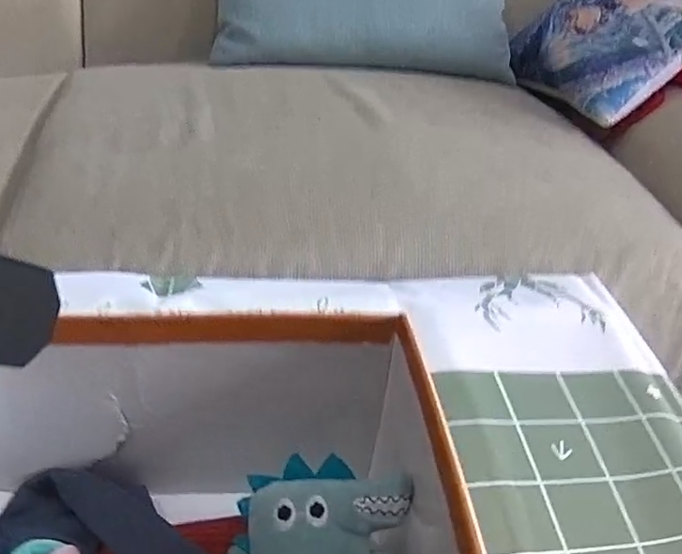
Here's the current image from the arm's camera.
i need the depth for the counter near <601, 501>
Tell me briefly.
That's 362 millimeters.
How far back from the teal dinosaur plush near <319, 548> is the beige sofa near <272, 163> along the optical axis? Tell me briefly.
I'd say 415 millimeters.
closer one? the navy cloth near <141, 530> / the spot at <570, 385>
Tell me briefly.
The navy cloth near <141, 530>, it seems.
Depth comparison between the orange-rimmed box near <437, 426> and the spot at <192, 511>: which is farther? Tell me briefly.
The more distant is the spot at <192, 511>.
How far into the scene is the spot at <521, 40>, counting from the camera? Tell me briefly.
The camera is 1023 millimeters from the spot at <521, 40>.
Depth reading at the spot at <305, 286>? Tell me briefly.
Its depth is about 525 millimeters.
Please report the distance between the lens and the spot at <519, 9>. Tell me briefly.
1086 millimeters, roughly.
Depth estimate for the spot at <466, 26>, please. Tell me briefly.
The camera is 983 millimeters from the spot at <466, 26>.
